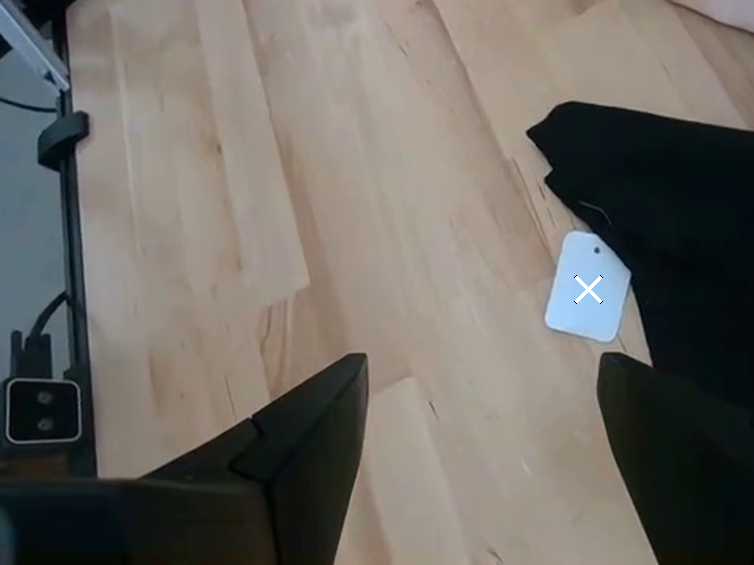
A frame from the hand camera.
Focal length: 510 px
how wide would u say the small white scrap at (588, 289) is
1.4 inches.
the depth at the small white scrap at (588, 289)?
10.1 inches.
